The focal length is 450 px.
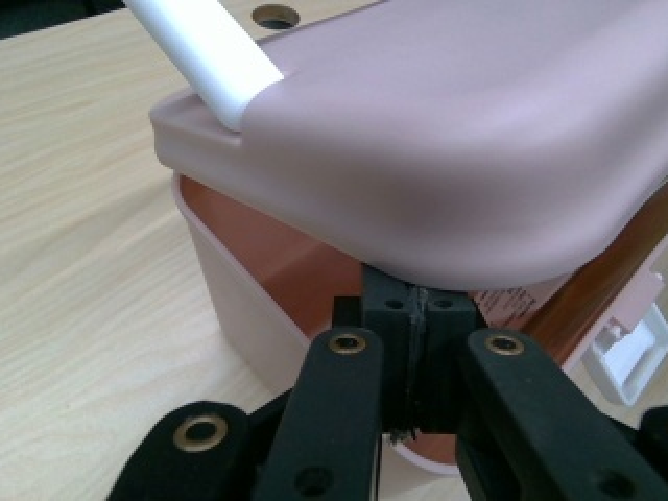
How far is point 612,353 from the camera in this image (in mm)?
176

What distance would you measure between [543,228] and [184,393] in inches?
9.00

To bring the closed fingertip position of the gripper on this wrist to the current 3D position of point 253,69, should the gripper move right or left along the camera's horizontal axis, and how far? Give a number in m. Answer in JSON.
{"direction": "left", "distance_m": 0.035}

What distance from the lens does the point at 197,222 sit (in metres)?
0.175

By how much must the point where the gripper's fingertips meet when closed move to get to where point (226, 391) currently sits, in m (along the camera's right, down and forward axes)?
(-0.076, 0.072, 0.145)

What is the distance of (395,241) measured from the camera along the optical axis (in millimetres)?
85

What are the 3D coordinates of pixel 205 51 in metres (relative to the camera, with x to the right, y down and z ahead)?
(-0.030, -0.046, 0.107)

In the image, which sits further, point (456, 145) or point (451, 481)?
point (451, 481)

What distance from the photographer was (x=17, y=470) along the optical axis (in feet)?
0.752

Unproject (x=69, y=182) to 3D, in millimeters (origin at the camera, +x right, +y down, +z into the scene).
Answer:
(-186, -48, 329)

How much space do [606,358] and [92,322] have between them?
270 millimetres

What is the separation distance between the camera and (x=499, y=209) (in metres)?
0.076

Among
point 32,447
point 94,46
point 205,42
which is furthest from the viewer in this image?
point 94,46

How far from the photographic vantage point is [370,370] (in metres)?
0.065

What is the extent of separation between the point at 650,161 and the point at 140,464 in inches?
4.16

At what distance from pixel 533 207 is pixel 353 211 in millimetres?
33

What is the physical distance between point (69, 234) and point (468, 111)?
0.302m

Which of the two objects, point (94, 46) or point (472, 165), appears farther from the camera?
point (94, 46)

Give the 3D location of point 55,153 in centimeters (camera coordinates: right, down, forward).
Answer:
(-20.4, -7.1, 34.2)

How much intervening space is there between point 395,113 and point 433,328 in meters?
0.039

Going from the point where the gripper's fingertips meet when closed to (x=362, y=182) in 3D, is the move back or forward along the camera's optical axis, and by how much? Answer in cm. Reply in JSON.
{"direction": "back", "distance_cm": 2.8}

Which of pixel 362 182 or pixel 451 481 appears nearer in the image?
pixel 362 182

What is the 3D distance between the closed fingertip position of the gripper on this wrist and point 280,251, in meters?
0.188

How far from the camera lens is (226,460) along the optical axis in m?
0.054

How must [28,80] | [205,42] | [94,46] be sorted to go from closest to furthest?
1. [205,42]
2. [28,80]
3. [94,46]

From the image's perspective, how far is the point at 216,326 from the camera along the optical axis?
279mm

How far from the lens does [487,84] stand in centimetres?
8.2
